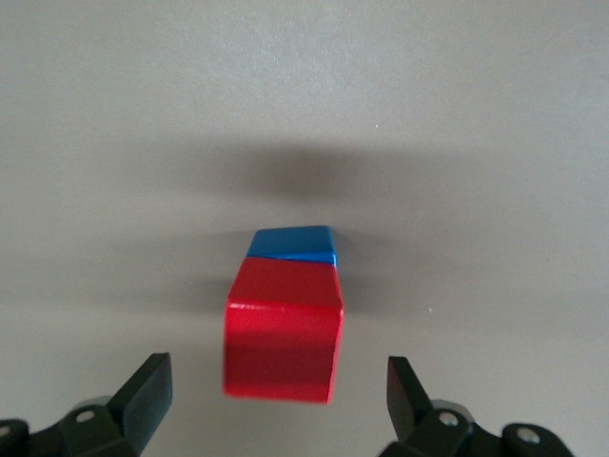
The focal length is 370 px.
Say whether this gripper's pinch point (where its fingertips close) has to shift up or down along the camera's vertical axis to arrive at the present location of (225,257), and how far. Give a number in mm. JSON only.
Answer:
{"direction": "up", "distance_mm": 42}

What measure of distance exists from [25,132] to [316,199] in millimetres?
179

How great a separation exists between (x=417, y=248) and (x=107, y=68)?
21.6 cm

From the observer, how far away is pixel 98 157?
22.2 centimetres

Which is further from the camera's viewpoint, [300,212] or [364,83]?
[300,212]

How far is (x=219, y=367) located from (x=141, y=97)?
188mm

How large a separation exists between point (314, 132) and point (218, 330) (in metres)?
0.15

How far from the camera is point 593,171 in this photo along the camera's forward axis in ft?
0.75

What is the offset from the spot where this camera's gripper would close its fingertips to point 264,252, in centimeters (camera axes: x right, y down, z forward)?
(-1.2, -4.8, 3.2)

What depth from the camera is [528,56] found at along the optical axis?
0.681ft

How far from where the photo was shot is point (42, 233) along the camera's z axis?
9.31 inches

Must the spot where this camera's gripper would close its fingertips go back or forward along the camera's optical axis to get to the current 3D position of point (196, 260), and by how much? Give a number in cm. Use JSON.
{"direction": "forward", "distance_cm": 7.9}

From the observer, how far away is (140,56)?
206mm

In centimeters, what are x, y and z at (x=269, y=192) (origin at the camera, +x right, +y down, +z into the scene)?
(-2.3, -2.3, 23.0)

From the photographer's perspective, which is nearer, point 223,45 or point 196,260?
point 223,45

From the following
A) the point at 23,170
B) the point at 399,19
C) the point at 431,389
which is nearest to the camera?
the point at 399,19

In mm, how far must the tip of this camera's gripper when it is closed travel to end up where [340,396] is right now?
136

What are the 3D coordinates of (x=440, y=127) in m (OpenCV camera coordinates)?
(0.079, -0.061, 0.219)

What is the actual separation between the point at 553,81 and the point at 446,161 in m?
0.07

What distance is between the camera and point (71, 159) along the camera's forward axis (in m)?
0.22

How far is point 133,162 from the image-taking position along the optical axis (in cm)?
22.3

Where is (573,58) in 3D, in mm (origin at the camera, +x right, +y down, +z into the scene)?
(152, -98, 208)

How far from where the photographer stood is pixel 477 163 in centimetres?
22.5

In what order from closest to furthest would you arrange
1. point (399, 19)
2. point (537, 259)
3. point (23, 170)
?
point (399, 19) → point (23, 170) → point (537, 259)

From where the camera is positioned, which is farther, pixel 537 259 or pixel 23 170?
pixel 537 259

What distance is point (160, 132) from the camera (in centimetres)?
21.8

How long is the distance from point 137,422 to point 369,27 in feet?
0.70
